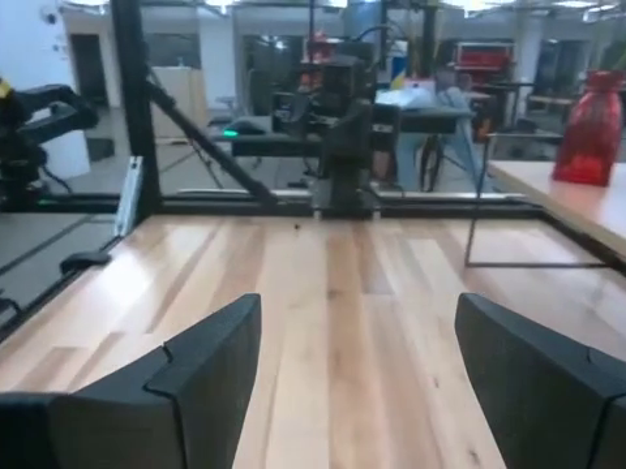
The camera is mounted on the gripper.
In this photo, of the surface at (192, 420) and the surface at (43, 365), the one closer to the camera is the surface at (192, 420).
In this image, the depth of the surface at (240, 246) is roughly sixty-five centimetres.
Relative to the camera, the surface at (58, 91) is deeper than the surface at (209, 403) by seventy-one centimetres.
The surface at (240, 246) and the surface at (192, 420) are fifty-nine centimetres apart.
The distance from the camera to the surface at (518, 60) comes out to four hundred fifty-seven centimetres.
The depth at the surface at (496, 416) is nine centimetres.
